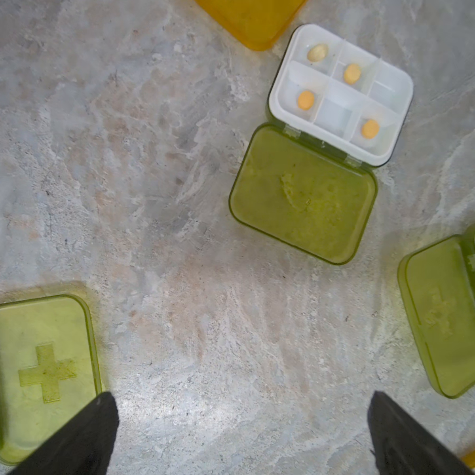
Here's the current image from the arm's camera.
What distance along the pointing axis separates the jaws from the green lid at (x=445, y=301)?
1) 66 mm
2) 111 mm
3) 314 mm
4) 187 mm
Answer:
2
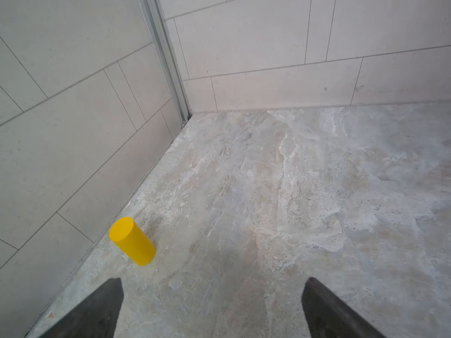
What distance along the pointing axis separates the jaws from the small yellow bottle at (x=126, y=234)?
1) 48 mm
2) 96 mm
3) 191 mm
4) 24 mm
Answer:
2
